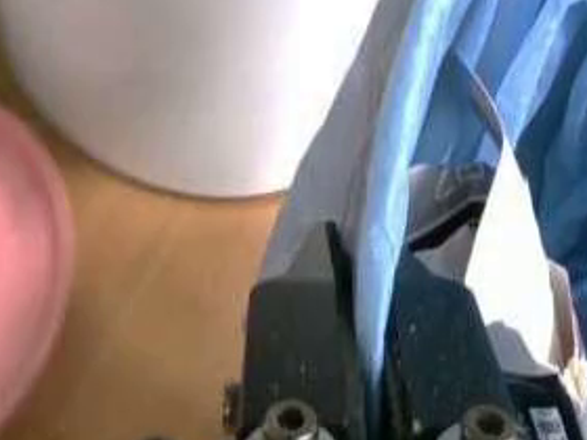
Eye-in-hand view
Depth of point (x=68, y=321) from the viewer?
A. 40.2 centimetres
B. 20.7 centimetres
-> A. 40.2 centimetres
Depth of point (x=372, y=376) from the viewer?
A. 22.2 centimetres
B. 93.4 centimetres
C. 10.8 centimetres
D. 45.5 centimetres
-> C. 10.8 centimetres
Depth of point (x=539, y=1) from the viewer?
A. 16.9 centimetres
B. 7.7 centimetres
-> A. 16.9 centimetres
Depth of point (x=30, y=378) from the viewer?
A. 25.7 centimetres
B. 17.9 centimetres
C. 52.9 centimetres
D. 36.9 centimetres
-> D. 36.9 centimetres
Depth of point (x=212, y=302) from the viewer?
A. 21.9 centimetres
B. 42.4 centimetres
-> B. 42.4 centimetres
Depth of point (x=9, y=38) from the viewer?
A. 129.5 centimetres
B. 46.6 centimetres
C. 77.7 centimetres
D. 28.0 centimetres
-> B. 46.6 centimetres
